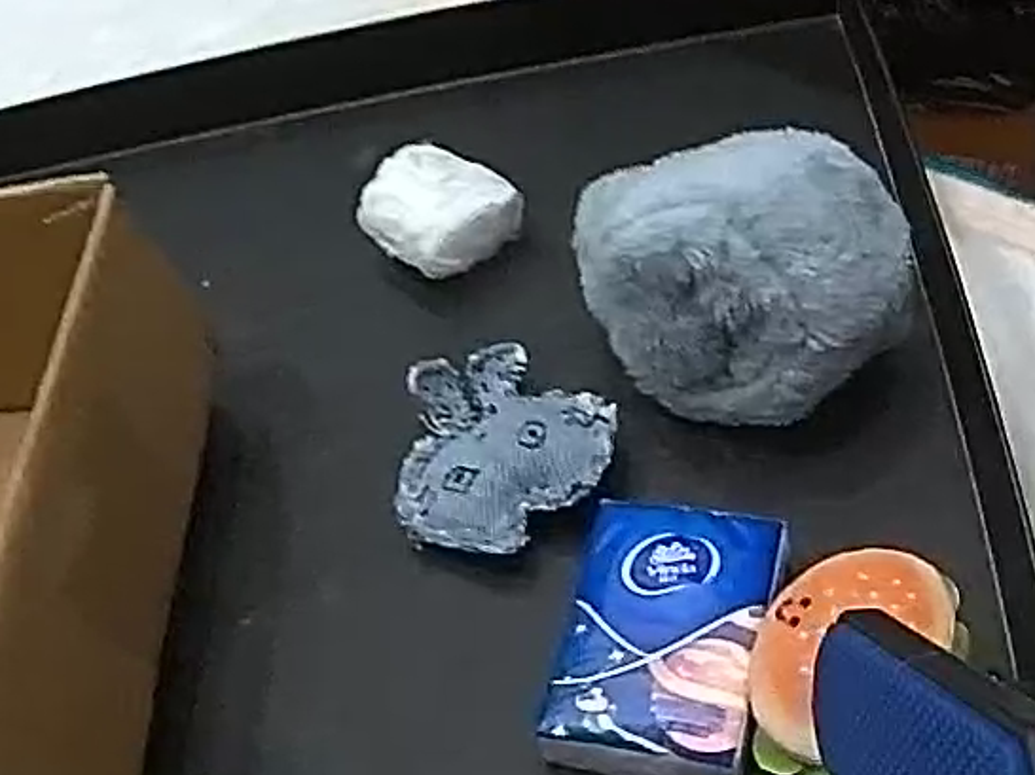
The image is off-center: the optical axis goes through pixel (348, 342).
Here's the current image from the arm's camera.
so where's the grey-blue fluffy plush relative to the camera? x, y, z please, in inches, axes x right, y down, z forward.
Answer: (3.8, -0.1, 13.6)
